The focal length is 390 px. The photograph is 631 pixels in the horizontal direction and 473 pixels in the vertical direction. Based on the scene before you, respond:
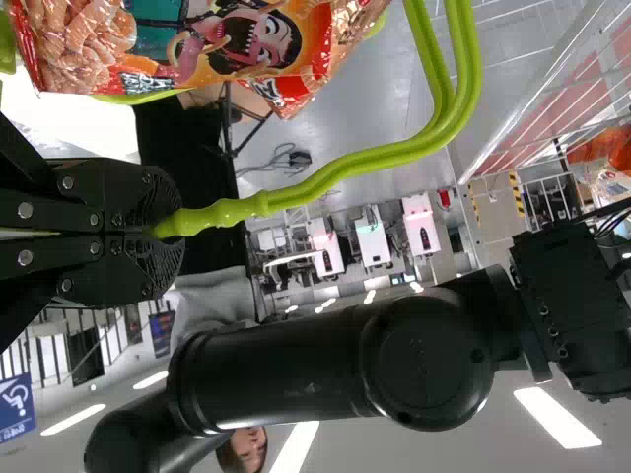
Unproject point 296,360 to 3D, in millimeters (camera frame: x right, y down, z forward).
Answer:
(-12, 83, 253)

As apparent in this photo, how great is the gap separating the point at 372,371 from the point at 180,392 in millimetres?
141

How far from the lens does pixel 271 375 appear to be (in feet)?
0.834

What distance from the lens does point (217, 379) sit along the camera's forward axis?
0.267 m

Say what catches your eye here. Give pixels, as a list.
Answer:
- orange-red snack bag [227, 48]
- green basket [336, 176]

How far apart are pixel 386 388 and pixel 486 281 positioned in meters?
0.095

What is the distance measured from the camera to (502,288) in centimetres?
24.0

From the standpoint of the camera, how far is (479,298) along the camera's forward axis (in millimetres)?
243

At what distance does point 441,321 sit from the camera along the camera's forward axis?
0.223m

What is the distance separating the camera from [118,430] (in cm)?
31.8

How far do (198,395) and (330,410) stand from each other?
3.67 inches

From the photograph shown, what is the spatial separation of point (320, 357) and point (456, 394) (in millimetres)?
83

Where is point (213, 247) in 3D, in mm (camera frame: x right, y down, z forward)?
(-398, 60, 1523)

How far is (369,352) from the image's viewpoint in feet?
0.750

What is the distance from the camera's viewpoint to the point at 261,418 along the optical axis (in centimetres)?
26.2
